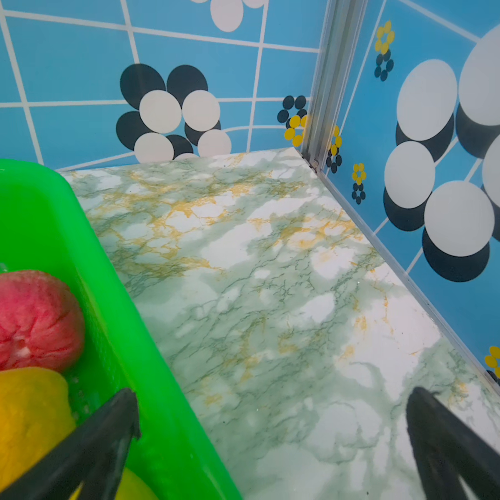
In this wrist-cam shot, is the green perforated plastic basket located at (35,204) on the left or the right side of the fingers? Left.
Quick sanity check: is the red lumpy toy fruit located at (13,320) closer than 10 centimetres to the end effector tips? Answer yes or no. No.
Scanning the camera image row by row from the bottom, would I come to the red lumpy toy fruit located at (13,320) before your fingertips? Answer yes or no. No.
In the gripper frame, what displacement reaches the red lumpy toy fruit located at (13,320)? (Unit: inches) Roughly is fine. Left 6 inches; down 1 inch; forward 3 inches.
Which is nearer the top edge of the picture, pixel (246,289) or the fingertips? Pixel (246,289) is nearer the top of the picture than the fingertips.
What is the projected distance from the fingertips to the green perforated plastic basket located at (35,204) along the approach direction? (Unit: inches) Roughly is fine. 6 inches.
